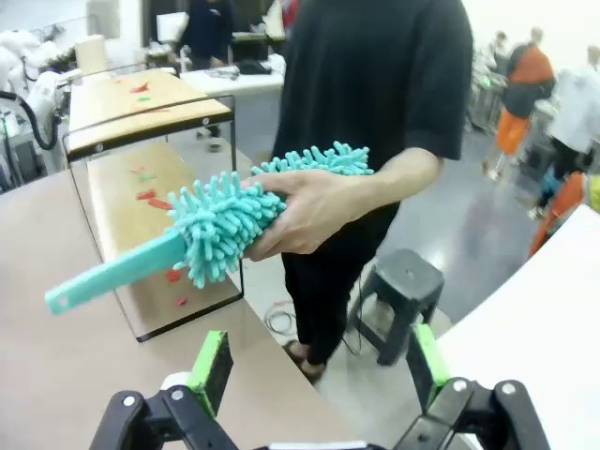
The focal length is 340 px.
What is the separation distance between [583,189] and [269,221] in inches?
72.55

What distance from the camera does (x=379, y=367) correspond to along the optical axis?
1393 mm

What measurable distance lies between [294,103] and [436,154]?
292 millimetres

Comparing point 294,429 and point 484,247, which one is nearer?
point 294,429

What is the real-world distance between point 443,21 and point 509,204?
2392mm

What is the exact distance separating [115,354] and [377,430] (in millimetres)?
1082

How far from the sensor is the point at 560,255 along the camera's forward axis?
650 millimetres

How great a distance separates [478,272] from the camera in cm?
176.5

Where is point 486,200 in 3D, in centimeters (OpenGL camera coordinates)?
(151.0, 26.5, -233.5)

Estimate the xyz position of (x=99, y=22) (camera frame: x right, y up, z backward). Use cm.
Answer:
(-261.0, 292.1, -353.3)

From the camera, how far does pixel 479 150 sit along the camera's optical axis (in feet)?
9.99

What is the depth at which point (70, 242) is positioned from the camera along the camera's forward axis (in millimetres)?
740

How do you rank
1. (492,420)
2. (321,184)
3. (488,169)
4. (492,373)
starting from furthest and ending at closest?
1. (488,169)
2. (492,373)
3. (321,184)
4. (492,420)

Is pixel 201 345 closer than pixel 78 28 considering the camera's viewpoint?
Yes

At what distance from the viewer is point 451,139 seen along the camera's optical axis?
1.575ft

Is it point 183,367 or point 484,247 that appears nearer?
point 183,367

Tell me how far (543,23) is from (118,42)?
5602 millimetres

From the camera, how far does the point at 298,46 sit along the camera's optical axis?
1.908 ft

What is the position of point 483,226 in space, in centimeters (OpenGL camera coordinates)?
(132.3, 5.6, -209.1)

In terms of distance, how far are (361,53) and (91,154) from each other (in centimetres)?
42.3

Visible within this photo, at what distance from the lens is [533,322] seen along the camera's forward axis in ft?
1.75

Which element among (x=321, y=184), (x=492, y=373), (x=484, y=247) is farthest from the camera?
(x=484, y=247)

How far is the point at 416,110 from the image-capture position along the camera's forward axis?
19.02 inches
